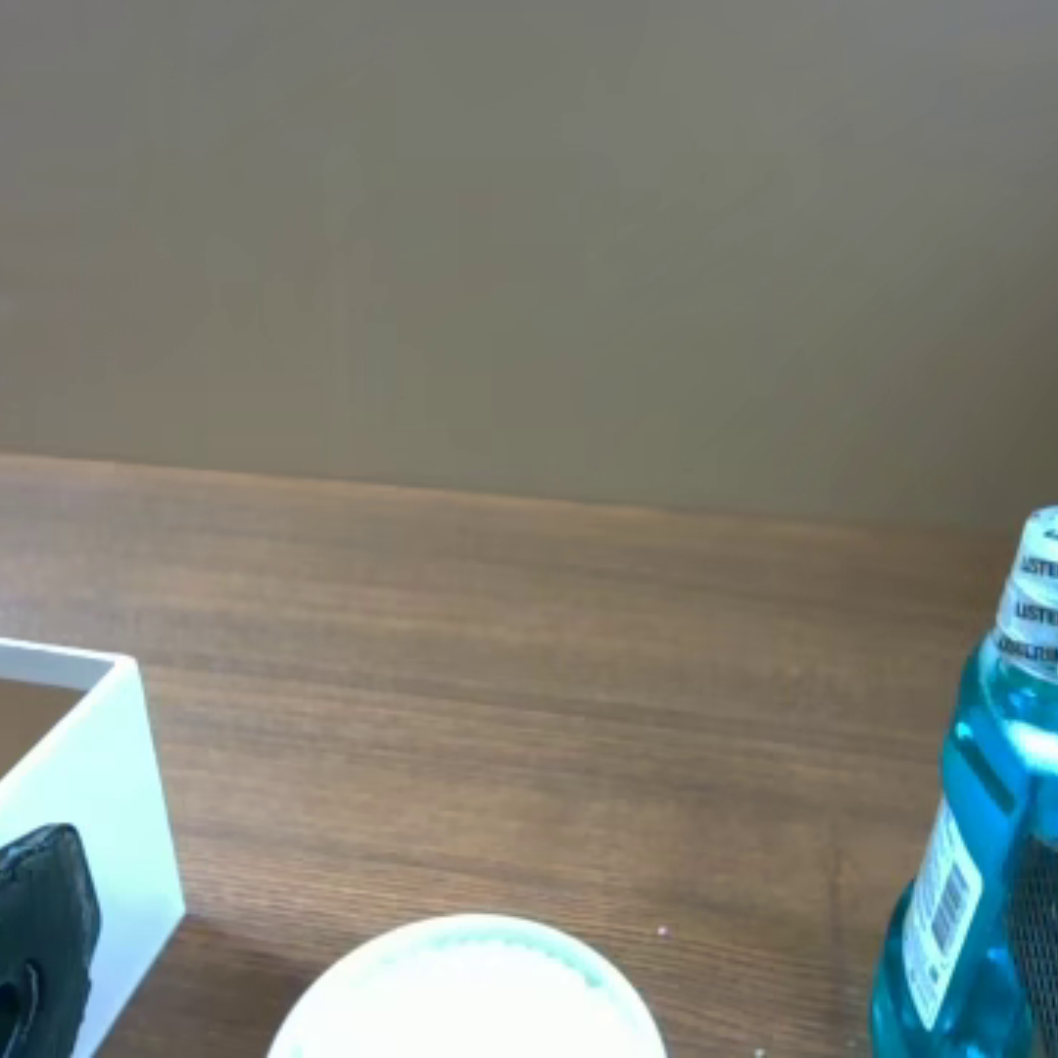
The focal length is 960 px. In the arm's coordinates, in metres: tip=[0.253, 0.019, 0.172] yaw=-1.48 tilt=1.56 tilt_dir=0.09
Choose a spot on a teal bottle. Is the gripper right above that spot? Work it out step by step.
Teal bottle: at (1038, 762)
Spot straight below the gripper: below the image
Error right in the image ≈ 0.099 m
Error up in the image ≈ 0.088 m
Image right, in the arm's axes = (cos(yaw), sin(yaw)) = (cos(-1.48), sin(-1.48)) = (0.091, -0.996)
Image up, in the arm's axes = (-sin(yaw), cos(yaw)) = (0.996, 0.091)
Move = error right × image right + error up × image up = 0.099 × (0.091, -0.996) + 0.088 × (0.996, 0.091) = (0.097, -0.091) m
Target = tip + move = (0.253, 0.019) + (0.097, -0.091) = (0.350, -0.072) m
Distance to move = √(0.097² + (-0.091)²) = 0.133 m
Lined up (within 0.02 m)? 0.133 ≥ 0.02, so no
